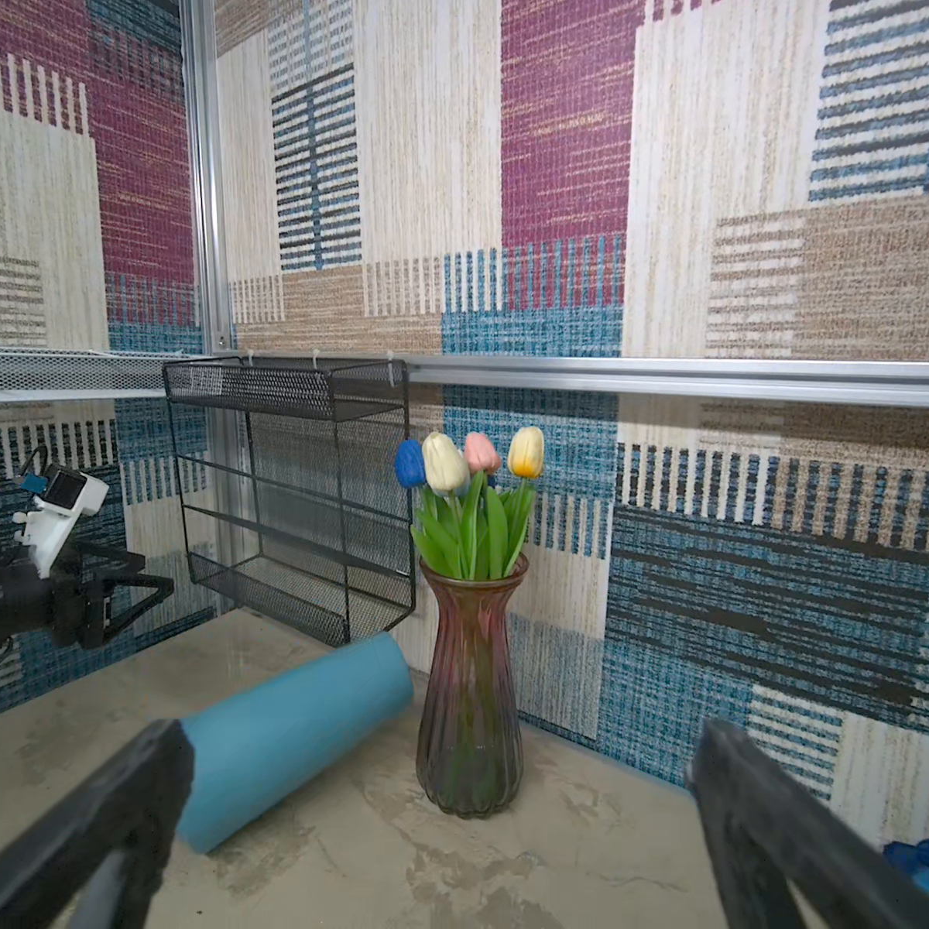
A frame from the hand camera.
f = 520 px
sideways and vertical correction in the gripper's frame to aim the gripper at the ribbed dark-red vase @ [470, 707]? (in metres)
Right: 0.031 metres; down: 0.307 metres.
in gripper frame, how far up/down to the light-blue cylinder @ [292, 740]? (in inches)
Down: 12.8 inches.
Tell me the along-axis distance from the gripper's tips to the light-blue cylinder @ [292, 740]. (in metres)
About 0.244 metres.
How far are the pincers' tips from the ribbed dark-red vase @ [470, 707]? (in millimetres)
About 404 millimetres.
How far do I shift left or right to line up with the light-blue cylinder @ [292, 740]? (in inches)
Left: 4.9 inches.
